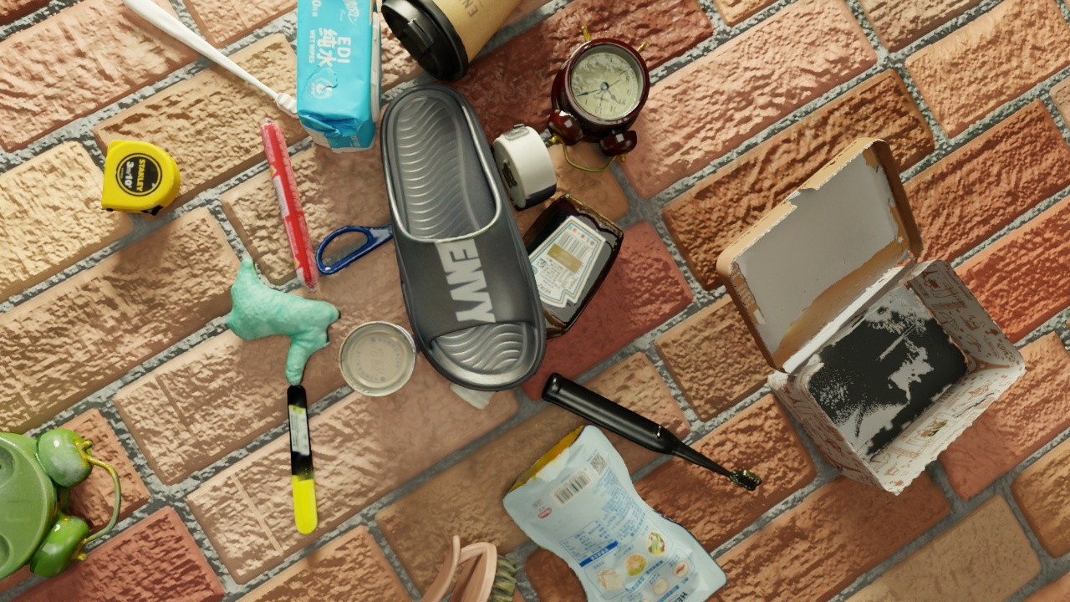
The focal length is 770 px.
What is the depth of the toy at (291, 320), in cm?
63.7
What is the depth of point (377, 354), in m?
0.569
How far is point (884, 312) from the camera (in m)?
0.612
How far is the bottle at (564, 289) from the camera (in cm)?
65.9
